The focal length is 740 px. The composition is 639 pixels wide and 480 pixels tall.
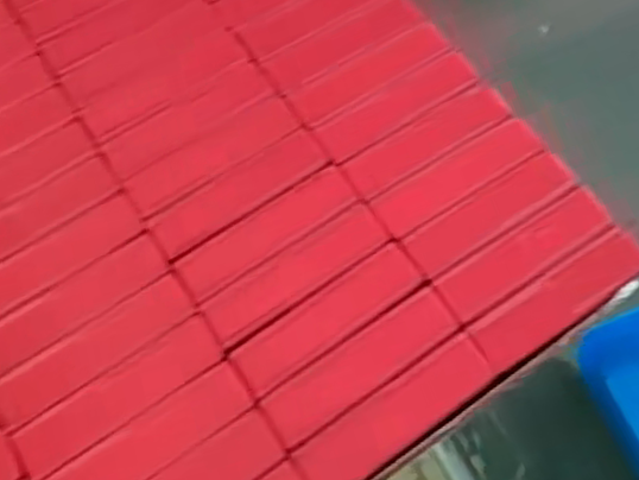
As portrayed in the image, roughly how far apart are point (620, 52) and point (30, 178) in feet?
1.722

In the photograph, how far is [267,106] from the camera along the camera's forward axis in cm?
36.2

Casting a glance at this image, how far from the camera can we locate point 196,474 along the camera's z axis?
0.306 m

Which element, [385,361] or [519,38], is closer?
[385,361]

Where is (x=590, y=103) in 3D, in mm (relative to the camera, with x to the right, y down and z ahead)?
(217, -115, 655)

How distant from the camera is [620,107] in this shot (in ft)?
2.160

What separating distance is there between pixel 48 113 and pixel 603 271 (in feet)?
0.861

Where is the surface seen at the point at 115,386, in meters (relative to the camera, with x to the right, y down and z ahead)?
(-0.084, 0.060, 0.310)

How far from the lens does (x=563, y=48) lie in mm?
661

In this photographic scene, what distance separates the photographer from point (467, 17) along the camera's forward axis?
0.648 meters

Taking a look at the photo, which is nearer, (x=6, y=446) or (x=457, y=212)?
(x=6, y=446)

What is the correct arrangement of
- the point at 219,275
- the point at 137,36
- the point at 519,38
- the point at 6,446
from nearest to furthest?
the point at 6,446 < the point at 219,275 < the point at 137,36 < the point at 519,38

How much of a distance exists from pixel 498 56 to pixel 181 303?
16.64 inches

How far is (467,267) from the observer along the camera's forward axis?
35.2cm

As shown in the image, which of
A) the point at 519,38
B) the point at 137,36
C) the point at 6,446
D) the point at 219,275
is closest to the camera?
the point at 6,446

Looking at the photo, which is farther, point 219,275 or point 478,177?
point 478,177

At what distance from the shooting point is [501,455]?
0.530m

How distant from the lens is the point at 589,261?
0.362 m

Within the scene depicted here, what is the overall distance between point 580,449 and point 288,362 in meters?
0.285

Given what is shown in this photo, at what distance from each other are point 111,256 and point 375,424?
5.10 inches

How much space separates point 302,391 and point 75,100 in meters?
0.171

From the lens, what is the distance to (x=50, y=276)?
12.58 inches

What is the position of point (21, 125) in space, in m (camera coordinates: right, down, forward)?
(-0.144, -0.054, 0.340)
